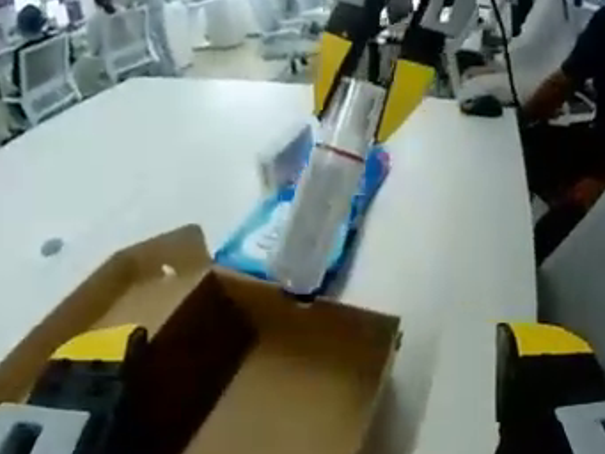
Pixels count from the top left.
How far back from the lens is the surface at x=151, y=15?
2917 millimeters
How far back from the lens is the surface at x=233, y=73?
3505 millimeters
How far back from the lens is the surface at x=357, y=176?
194 millimeters
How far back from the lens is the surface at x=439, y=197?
490 millimeters
